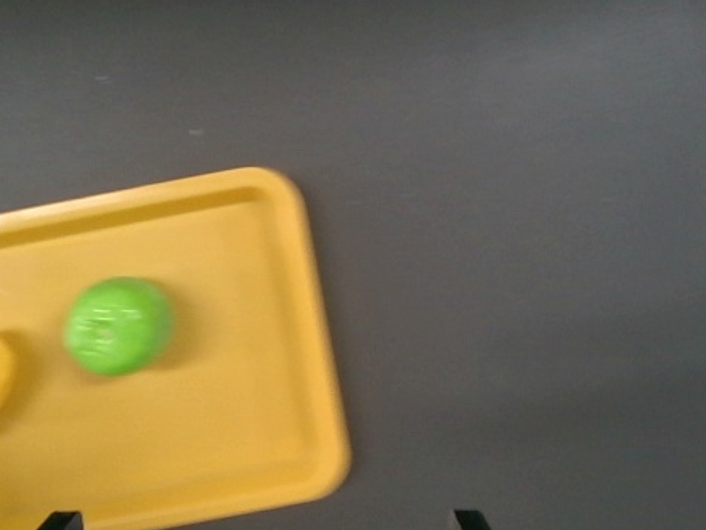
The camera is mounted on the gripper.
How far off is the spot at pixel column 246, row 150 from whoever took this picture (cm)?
48.5 centimeters or so.
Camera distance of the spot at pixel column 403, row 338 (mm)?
Depth: 509 millimeters.
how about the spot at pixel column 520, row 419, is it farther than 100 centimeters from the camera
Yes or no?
no
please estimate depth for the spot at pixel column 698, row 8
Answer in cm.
The spot at pixel column 698, row 8 sits about 52.3 centimeters away.
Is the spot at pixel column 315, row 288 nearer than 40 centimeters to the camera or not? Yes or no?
no
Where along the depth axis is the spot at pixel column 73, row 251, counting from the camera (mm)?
471 millimeters, roughly.
